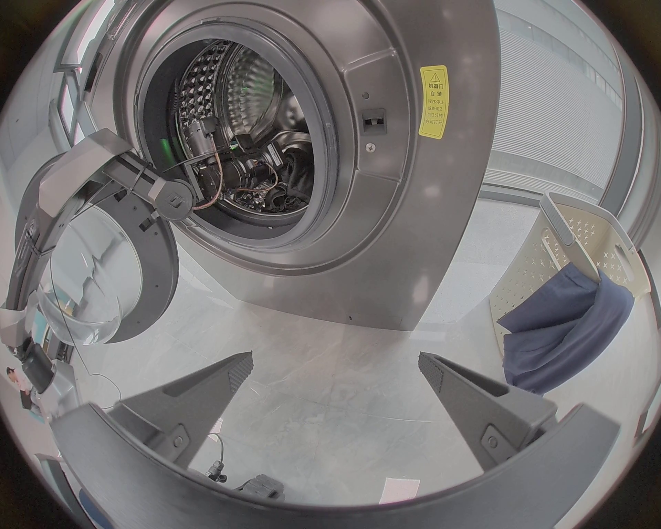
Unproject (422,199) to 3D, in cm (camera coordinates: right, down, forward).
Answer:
(8.6, -6.1, 15.1)

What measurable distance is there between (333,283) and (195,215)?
0.29 meters

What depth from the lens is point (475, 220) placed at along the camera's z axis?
64.3 centimetres

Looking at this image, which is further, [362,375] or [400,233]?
[362,375]

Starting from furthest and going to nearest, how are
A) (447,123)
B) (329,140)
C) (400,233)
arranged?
(400,233) → (329,140) → (447,123)

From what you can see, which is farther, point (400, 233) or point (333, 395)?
point (333, 395)

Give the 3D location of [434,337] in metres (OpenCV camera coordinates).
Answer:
(0.278, 0.197, 0.417)

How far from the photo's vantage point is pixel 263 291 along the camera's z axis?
443 millimetres

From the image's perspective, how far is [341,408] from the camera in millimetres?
356

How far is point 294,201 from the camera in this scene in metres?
0.31

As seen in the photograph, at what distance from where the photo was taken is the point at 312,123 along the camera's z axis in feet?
0.41

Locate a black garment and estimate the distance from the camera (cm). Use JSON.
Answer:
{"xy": [291, 173], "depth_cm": 30.6}

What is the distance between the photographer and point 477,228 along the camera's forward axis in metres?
0.61

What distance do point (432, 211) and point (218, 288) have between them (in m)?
0.79

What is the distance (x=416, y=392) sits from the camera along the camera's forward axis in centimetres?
34.5

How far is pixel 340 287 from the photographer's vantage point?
32.2 cm

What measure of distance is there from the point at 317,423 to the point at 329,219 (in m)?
0.46

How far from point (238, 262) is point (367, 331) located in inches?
14.62
